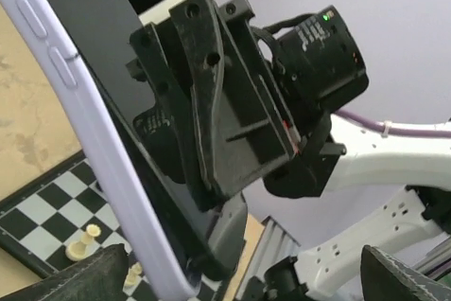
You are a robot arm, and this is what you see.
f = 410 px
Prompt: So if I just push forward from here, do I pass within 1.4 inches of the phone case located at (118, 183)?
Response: Nope.

